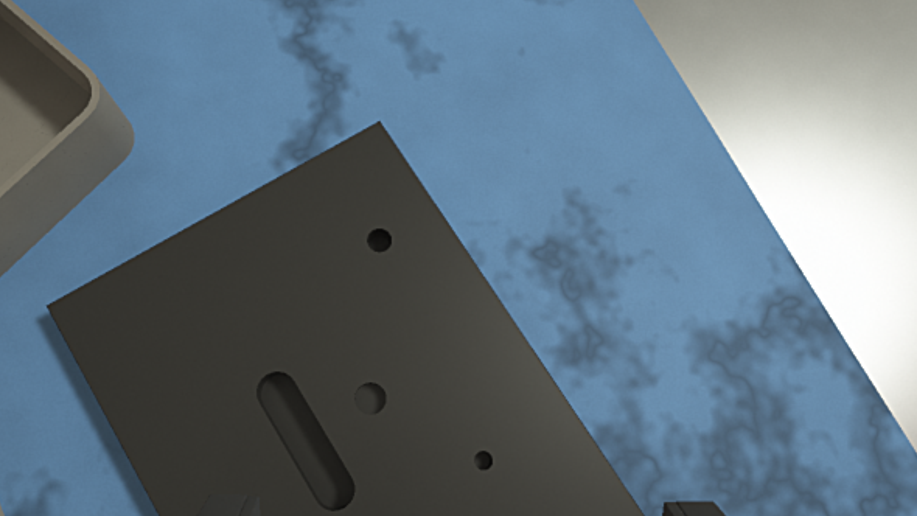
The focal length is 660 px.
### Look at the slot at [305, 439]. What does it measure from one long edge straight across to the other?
14 millimeters

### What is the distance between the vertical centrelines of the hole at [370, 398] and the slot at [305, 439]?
26 millimeters

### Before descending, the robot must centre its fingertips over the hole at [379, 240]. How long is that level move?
91 millimeters

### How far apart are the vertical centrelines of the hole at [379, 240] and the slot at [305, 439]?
75 millimeters

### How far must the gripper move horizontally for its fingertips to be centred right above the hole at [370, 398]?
37 millimeters

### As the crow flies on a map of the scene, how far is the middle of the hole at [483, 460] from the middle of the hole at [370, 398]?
44 millimeters

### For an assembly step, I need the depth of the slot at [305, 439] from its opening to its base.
10 millimeters

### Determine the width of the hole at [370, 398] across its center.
11 millimeters

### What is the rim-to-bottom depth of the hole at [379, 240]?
10 millimeters

